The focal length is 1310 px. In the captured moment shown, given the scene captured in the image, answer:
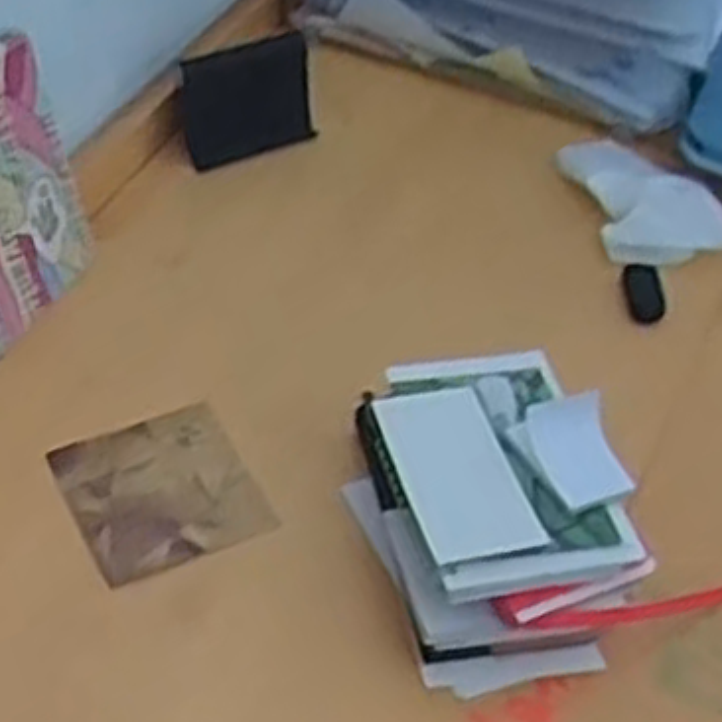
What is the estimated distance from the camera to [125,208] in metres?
0.860

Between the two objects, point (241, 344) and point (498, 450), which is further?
point (241, 344)

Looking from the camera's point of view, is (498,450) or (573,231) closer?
(498,450)

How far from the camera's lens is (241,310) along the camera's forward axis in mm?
817

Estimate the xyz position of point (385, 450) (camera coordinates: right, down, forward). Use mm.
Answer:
(12, 46, 676)

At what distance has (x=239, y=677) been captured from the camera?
63.5 cm

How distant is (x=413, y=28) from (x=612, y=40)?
15.1 cm

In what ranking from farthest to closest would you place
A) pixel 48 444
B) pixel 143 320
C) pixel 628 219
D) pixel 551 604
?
pixel 628 219
pixel 143 320
pixel 48 444
pixel 551 604

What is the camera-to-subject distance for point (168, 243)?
2.770 feet

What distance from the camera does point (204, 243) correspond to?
84.8 centimetres

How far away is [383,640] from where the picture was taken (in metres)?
0.661

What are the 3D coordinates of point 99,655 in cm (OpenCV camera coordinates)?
(-12.9, 14.6, 64.5)

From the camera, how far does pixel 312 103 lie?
3.136 feet

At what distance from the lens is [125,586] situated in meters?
0.667

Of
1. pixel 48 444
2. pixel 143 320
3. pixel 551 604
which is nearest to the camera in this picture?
pixel 551 604

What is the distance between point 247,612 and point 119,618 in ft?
0.212

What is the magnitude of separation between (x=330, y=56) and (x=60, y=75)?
0.676 ft

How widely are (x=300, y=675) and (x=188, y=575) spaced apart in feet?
0.269

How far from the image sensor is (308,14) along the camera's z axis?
1004mm

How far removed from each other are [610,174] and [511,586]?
37.4 cm

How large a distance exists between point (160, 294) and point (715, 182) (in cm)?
38.0

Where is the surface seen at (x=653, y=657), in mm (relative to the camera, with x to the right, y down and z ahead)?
(145, 147, 662)

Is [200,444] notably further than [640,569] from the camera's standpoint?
Yes
